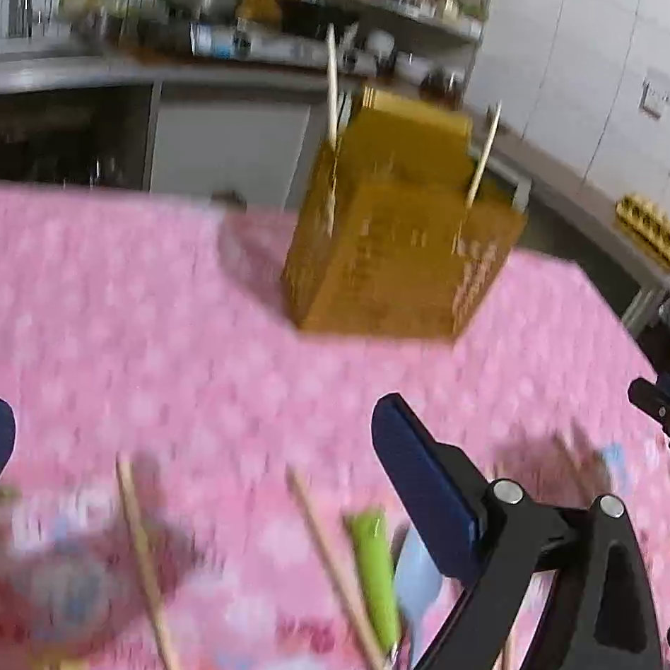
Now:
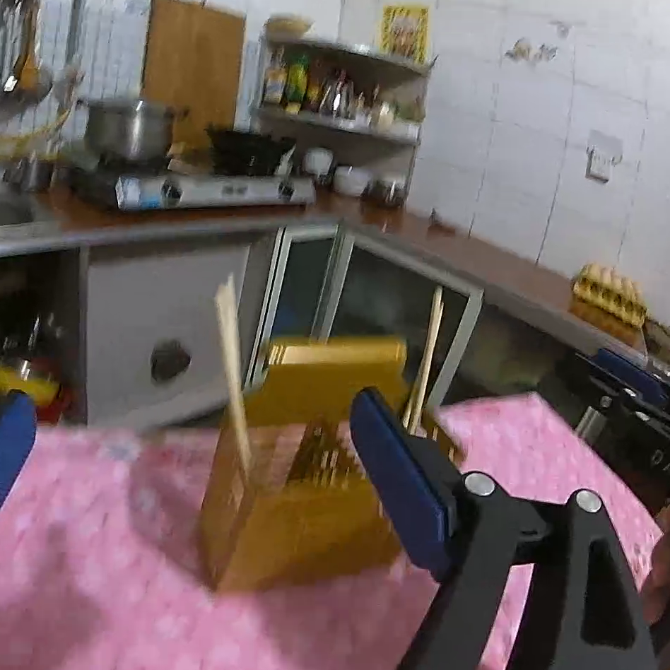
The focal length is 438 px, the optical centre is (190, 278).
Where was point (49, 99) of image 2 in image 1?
out of view
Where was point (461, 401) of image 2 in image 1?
hidden
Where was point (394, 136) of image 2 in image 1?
[457, 30]
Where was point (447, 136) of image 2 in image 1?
[508, 42]
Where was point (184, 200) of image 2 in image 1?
[254, 52]
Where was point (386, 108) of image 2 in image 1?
[451, 3]
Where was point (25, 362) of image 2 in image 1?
hidden
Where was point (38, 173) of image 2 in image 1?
[108, 24]
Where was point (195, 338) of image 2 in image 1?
[252, 189]
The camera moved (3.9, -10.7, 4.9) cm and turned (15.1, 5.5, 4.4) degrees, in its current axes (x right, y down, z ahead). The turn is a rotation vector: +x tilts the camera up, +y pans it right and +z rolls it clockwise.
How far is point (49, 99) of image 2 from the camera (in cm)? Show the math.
Match in image 1: out of view, so can't triangulate
Depth ~ 126.9 cm
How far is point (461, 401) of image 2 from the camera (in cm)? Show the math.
Match in image 1: hidden, so can't triangulate
Depth ~ 115.8 cm
